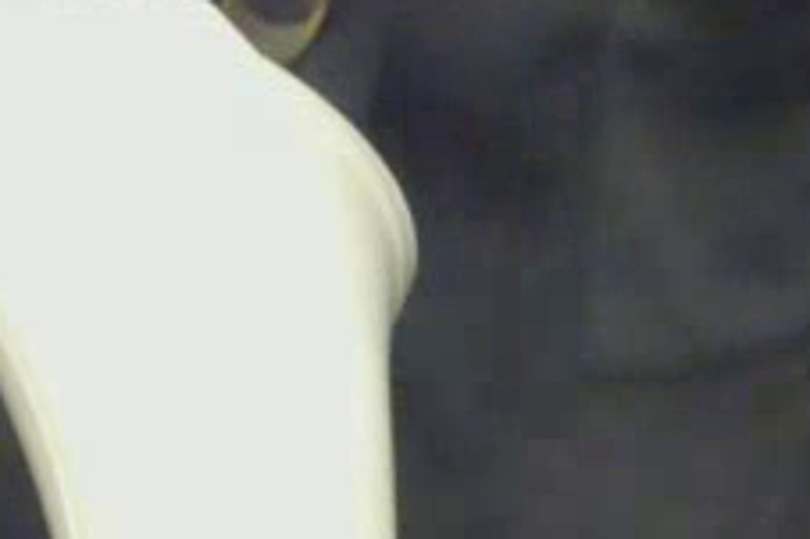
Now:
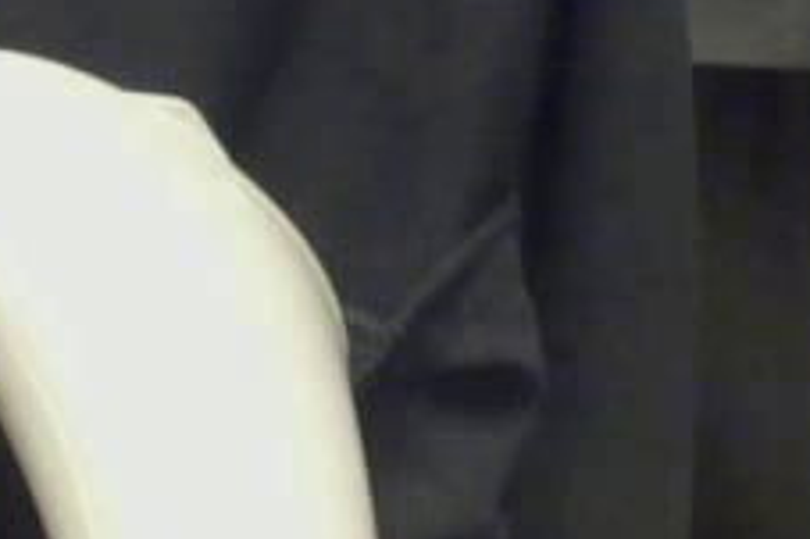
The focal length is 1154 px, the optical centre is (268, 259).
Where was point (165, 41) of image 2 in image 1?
out of view
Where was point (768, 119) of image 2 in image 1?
out of view
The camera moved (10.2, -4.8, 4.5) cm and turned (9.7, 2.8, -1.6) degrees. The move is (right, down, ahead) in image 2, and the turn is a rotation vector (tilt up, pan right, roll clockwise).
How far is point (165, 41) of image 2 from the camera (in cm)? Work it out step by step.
Same point in image 1: out of view, so can't triangulate
Depth by eye ≈ 22.4 cm
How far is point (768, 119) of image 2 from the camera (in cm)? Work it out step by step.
Same point in image 1: out of view, so can't triangulate
Depth by eye ≈ 49.9 cm
